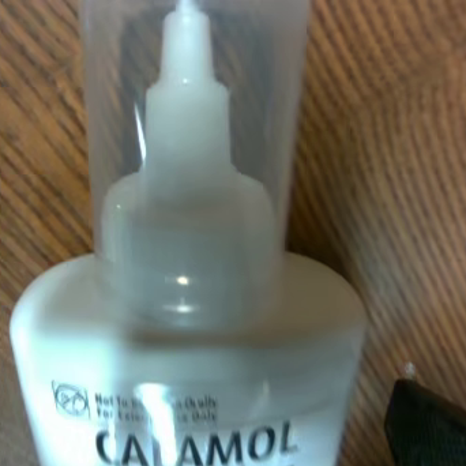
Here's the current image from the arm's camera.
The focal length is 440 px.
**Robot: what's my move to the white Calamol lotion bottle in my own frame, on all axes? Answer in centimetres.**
right by 0 cm; up by 3 cm; back by 1 cm

